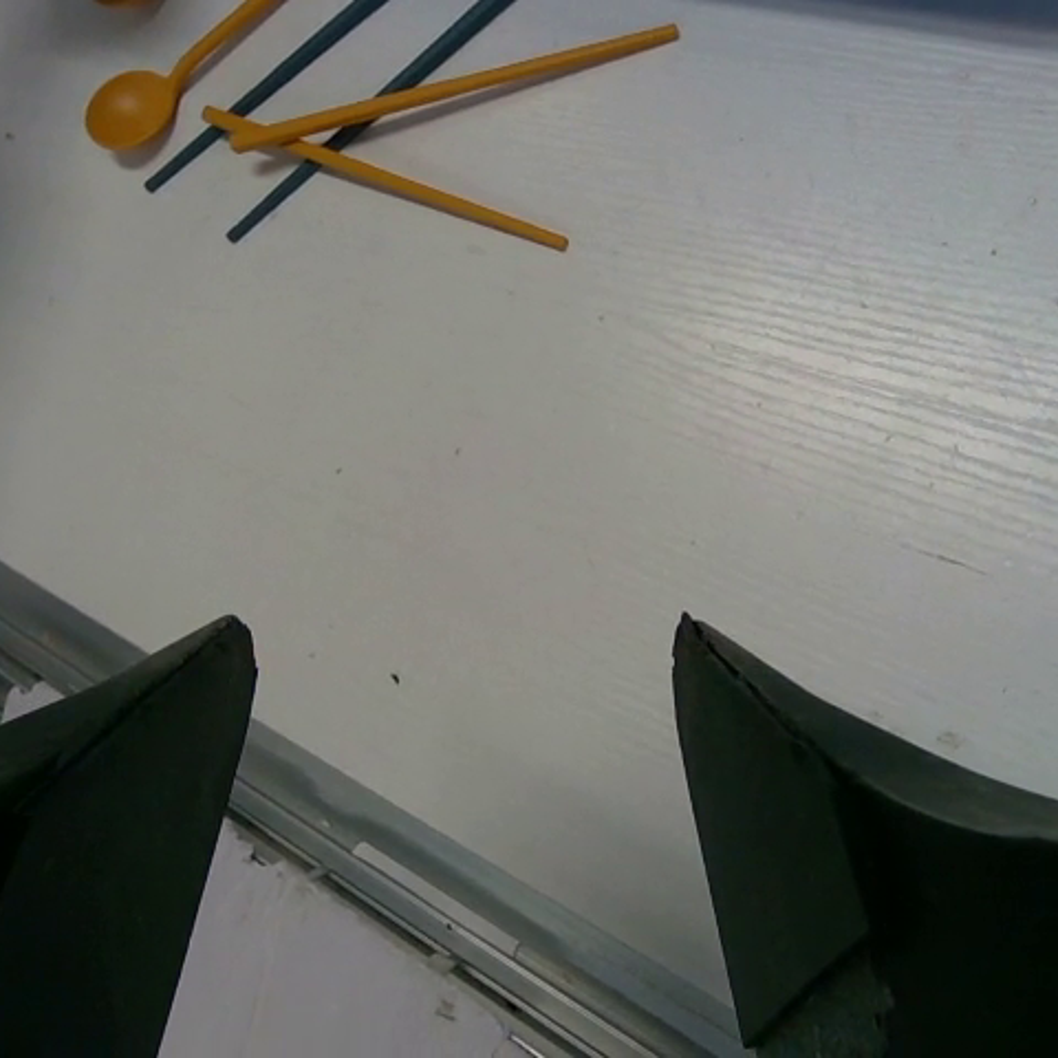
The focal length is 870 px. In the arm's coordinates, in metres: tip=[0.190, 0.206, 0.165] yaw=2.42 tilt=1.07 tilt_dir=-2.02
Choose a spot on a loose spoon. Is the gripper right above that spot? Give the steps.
Loose spoon: at (135, 104)
Going straight down, the gripper lands at: (683, 643)
Gap right in the picture ~ -0.251 m
Gap up in the picture ~ 0.252 m
Picture right, in the arm's axes = (cos(yaw), sin(yaw)) = (cos(2.42), sin(2.42)) = (-0.751, 0.661)
Picture up, in the arm's axes = (-sin(yaw), cos(yaw)) = (-0.661, -0.751)
Move = gap right * picture right + gap up * picture up = -0.251 * (-0.751, 0.661) + 0.252 * (-0.661, -0.751) = (0.022, -0.355) m
New position = tip + move = (0.190, 0.206) + (0.022, -0.355) = (0.212, -0.149) m
Length of the move = sqrt(0.022**2 + (-0.355)**2) = 0.356 m
Lined up (within 0.02 m)? 0.356 >= 0.02, so no
